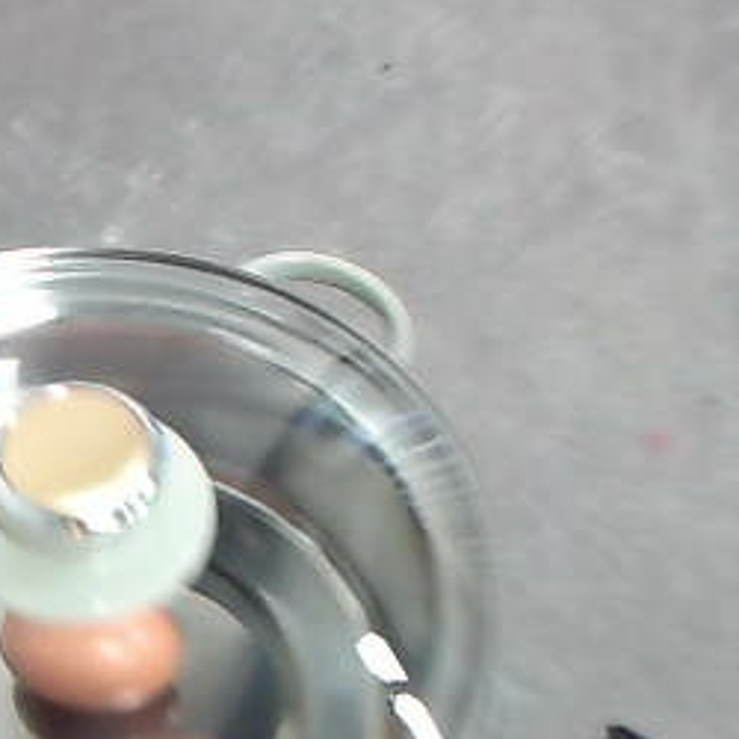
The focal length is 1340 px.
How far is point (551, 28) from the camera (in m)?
0.733
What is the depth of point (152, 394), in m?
0.468
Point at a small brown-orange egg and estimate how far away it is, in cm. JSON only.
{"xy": [107, 666], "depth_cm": 41.5}
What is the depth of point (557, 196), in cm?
66.6
